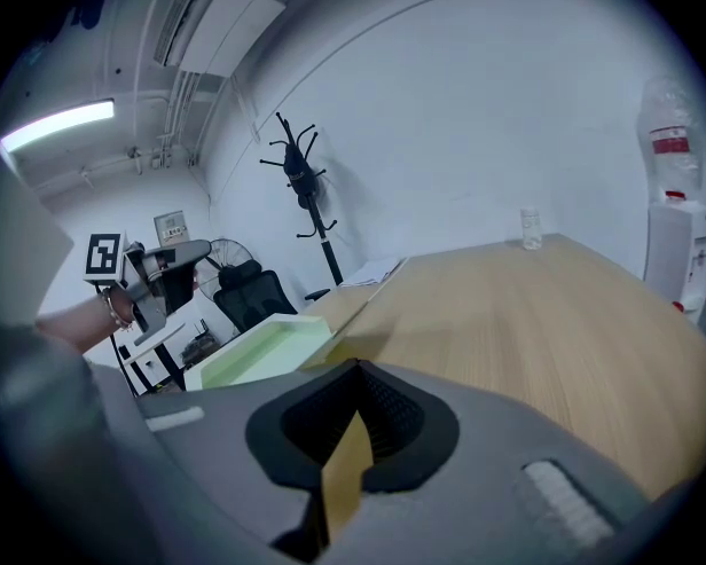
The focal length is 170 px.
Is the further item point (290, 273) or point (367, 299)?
point (290, 273)

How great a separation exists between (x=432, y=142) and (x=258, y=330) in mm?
992

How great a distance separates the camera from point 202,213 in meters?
2.034

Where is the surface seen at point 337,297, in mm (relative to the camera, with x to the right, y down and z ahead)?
(-61, 58, 677)

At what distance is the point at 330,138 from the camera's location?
0.831 m

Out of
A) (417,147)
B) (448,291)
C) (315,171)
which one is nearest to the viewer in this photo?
(448,291)

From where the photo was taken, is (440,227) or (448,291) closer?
(448,291)

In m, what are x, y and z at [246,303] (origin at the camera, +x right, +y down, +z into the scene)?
(-0.772, 0.154, 1.159)

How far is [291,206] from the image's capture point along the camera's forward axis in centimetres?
121.8

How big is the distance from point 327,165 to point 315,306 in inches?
33.08

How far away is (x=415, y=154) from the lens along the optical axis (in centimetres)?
65.9

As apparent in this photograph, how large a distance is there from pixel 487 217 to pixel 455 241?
18.3 cm

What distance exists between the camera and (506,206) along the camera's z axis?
0.547 metres

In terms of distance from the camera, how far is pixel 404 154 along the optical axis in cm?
68.4

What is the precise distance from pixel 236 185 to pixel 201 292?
62.92 inches

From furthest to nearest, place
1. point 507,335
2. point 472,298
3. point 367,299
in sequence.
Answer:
point 367,299 > point 472,298 > point 507,335

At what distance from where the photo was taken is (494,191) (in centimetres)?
55.0

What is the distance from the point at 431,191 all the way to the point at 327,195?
0.626 meters

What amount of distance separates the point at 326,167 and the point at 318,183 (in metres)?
0.116

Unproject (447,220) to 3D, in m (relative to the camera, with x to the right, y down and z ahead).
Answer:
(0.439, -0.286, 0.715)

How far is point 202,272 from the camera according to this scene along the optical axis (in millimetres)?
1611

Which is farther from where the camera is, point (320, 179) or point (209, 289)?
point (209, 289)

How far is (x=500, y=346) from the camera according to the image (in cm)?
20.9
